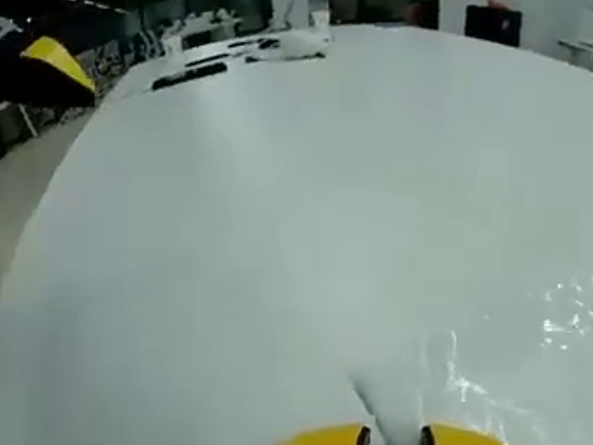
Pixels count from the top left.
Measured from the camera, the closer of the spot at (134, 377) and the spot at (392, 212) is the spot at (134, 377).
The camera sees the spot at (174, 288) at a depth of 8.0 inches.
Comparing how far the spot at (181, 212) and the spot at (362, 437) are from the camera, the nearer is the spot at (362, 437).
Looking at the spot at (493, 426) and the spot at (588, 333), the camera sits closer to the spot at (493, 426).
